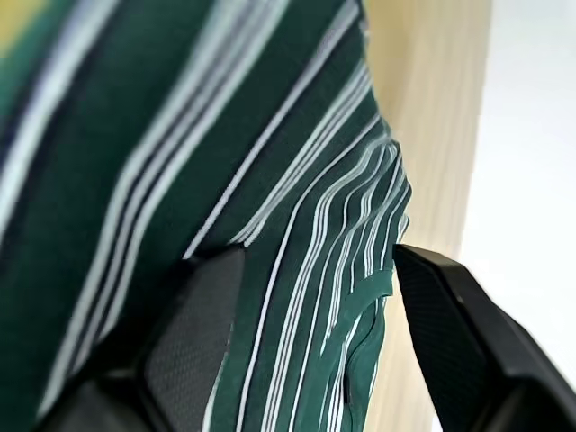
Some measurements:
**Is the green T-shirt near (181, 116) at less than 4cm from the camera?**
no

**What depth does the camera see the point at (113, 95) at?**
6.7cm

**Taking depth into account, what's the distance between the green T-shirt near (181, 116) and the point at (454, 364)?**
9.3cm

